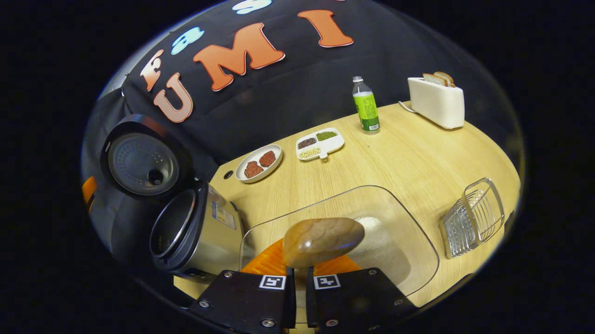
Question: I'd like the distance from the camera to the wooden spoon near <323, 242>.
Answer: 3.0 in

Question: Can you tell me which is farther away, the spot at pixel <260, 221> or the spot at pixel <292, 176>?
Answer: The spot at pixel <292, 176>

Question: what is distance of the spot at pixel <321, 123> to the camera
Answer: 26.1 in

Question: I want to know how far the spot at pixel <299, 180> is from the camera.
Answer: 15.8 in

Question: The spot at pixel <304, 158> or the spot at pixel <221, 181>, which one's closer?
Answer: The spot at pixel <304, 158>

